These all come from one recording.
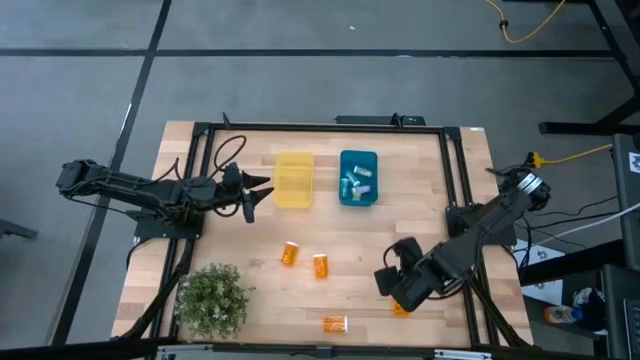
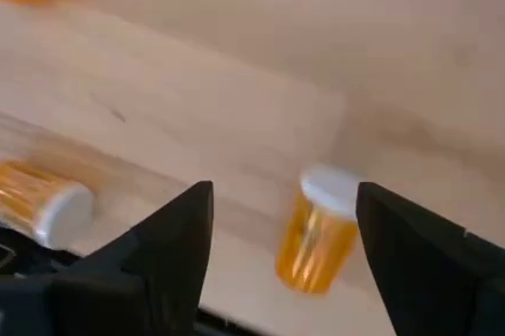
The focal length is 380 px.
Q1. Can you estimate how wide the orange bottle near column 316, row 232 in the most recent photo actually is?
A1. Approximately 4.1 centimeters

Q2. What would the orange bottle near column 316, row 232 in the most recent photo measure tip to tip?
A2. Approximately 7.9 centimeters

